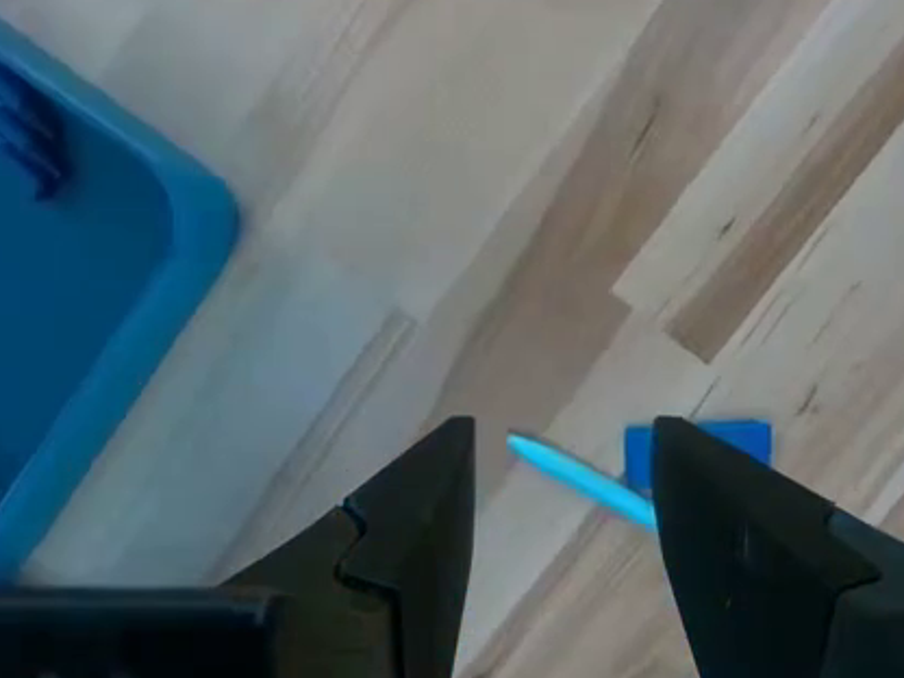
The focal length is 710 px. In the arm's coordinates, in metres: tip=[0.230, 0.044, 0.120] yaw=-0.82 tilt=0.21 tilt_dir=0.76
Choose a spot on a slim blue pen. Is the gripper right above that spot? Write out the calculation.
Slim blue pen: at (572, 472)
Spot straight below the gripper: (542, 331)
Error right in the image ~ 0.010 m
Error up in the image ~ -0.051 m
Image right, in the arm's axes = (cos(yaw), sin(yaw)) = (cos(-0.82), sin(-0.82)) = (0.682, -0.731)
Image up, in the arm's axes = (-sin(yaw), cos(yaw)) = (0.731, 0.682)
Move = error right * image right + error up * image up = 0.010 * (0.682, -0.731) + (-0.051) * (0.731, 0.682) = (-0.030, -0.042) m
Goal = tip + move = (0.230, 0.044) + (-0.030, -0.042) = (0.200, 0.002) m
Length of the move = sqrt((-0.030)**2 + (-0.042)**2) = 0.052 m
Lined up (within 0.02 m)? 0.052 >= 0.02, so no
